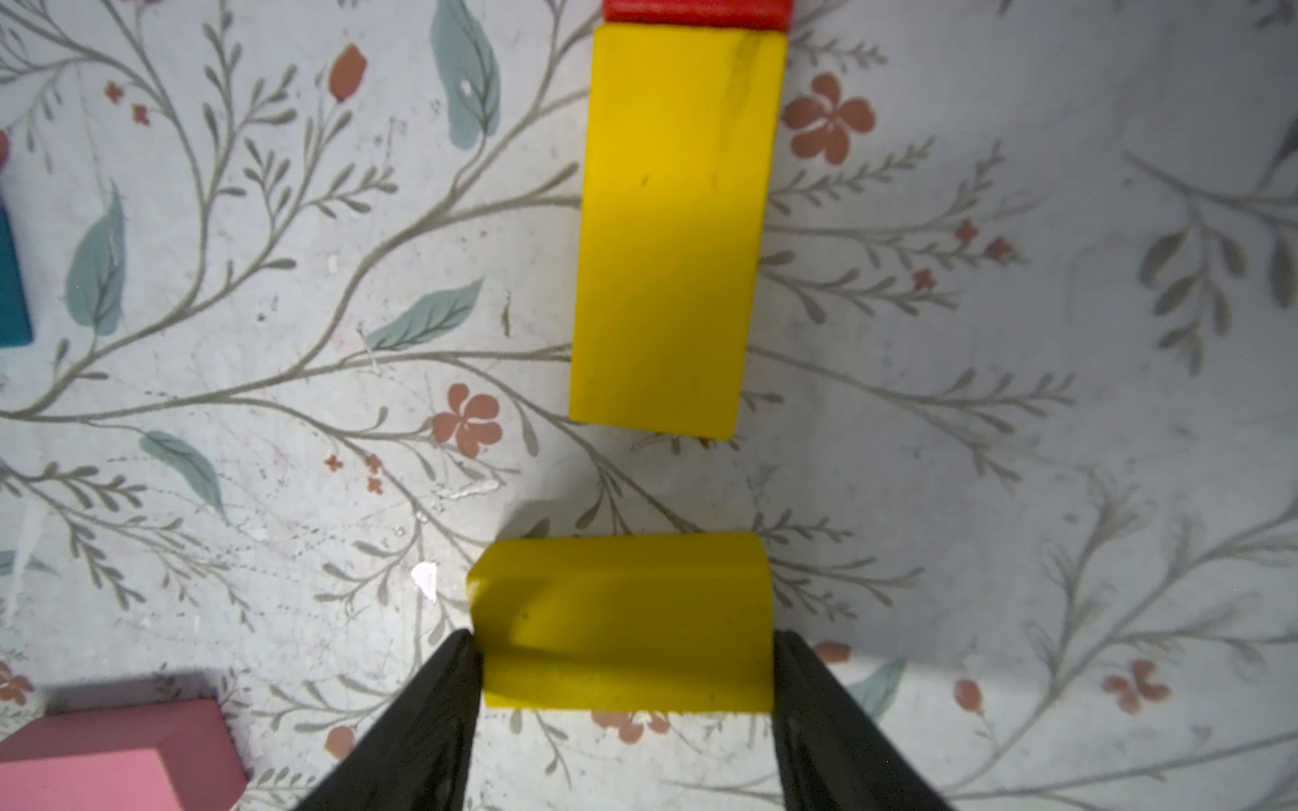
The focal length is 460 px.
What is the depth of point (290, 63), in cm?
9.1
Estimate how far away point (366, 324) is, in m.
0.10
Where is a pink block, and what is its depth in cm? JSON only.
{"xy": [142, 758], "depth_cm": 11.2}
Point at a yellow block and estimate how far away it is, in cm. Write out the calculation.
Pixel: (687, 86)
Edges: (582, 224), (760, 236)
Size in the image = √((760 - 582)² + (236 - 224)²) = 178 px
True size ≈ 3.0 cm
Distance = focal length · true size / size in the image = 460 · 3.0 / 178 = 7.8 cm
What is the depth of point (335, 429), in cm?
10.6
